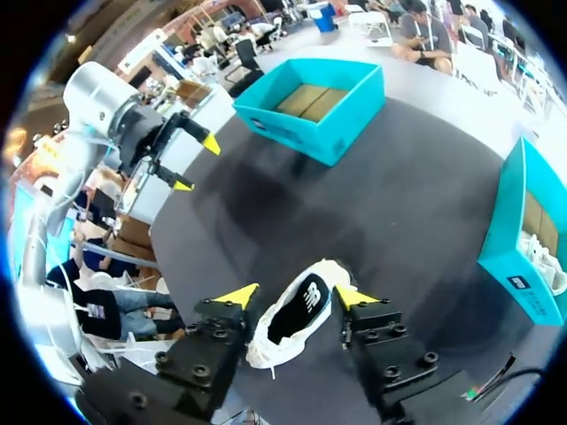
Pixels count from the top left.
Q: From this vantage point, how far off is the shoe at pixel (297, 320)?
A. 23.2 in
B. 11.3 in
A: B
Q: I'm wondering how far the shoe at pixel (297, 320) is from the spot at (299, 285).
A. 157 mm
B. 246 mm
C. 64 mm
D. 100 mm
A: C
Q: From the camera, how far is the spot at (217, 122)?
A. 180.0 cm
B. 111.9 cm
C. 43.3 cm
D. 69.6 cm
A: B
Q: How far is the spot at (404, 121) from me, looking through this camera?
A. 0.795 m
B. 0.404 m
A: B
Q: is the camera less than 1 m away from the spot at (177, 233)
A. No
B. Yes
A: B
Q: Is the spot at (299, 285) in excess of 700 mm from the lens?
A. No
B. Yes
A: A
